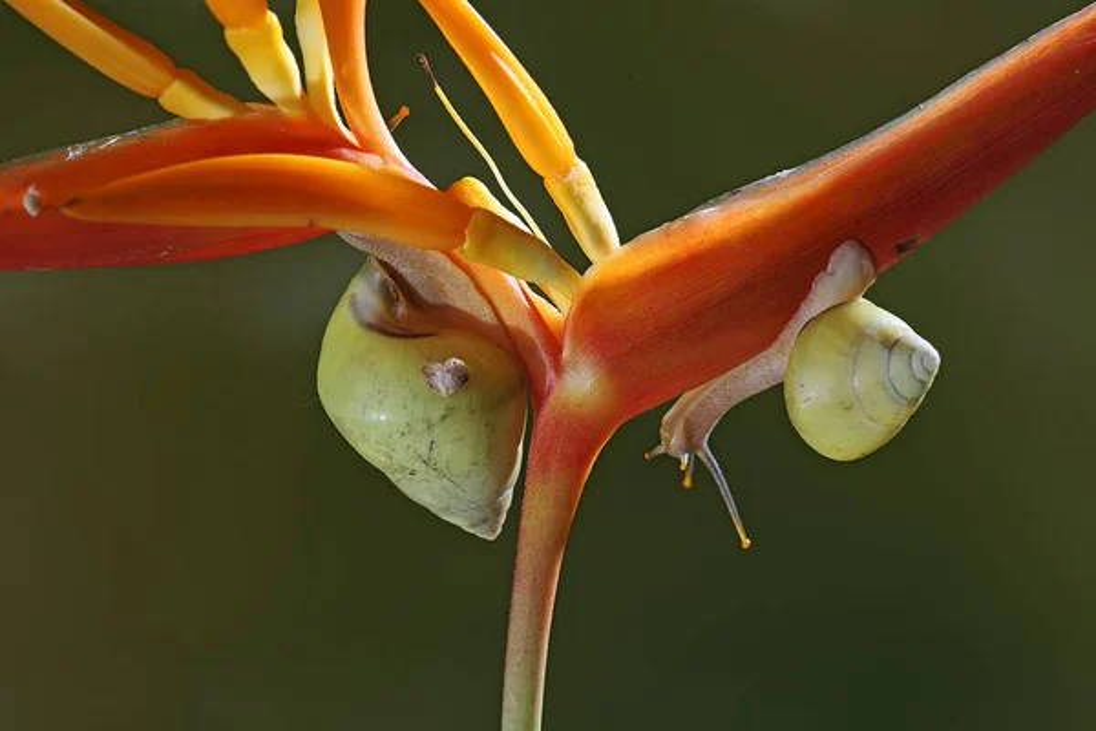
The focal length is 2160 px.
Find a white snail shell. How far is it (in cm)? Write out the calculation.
Position in the image: (426, 404)
Opposite edges: (338, 302), (506, 510)
Apparent span = √((506 − 338)² + (510 − 302)²) = 267 px
Actual span ≈ 2.2 cm
Depth = focal length × actual span / apparent span = 2160 × 2.2 / 267 = 17.8 cm
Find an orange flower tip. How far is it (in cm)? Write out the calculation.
Position in the image: (284, 198)
Opposite edges: (72, 201), (470, 209)
Apparent span = √((470 − 72)² + (209 − 201)²) = 398 px
Actual span ≈ 3.0 cm
Depth = focal length × actual span / apparent span = 2160 × 3.0 / 398 = 16.3 cm
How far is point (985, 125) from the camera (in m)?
0.155
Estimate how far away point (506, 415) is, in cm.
17.7
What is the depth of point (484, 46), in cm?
17.6
